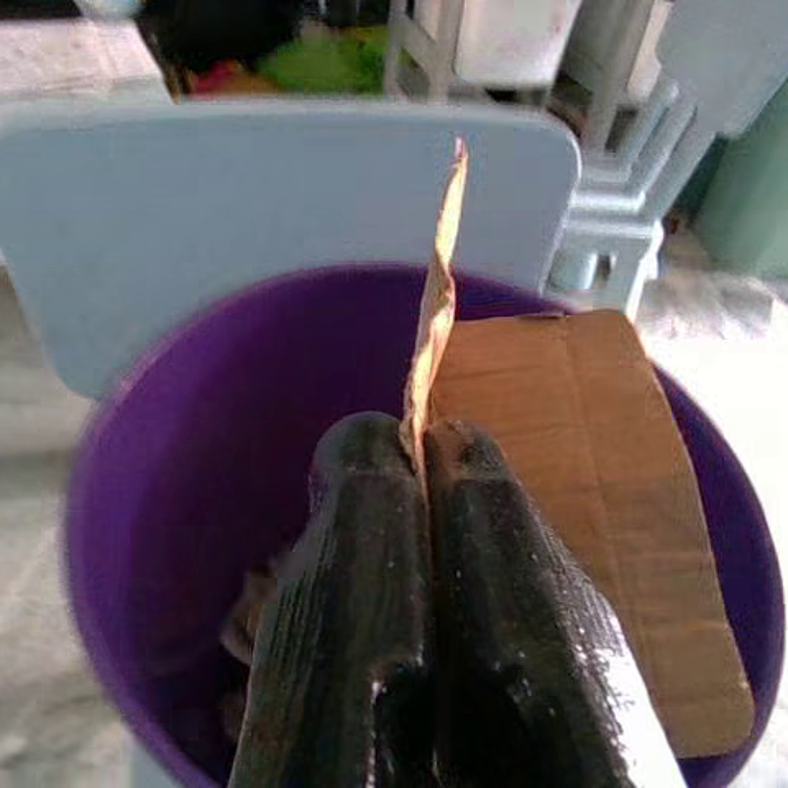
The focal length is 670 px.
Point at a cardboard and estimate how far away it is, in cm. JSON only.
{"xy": [562, 389], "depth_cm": 15.6}
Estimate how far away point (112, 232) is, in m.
0.412
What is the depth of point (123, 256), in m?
0.423
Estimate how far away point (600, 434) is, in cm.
14.7
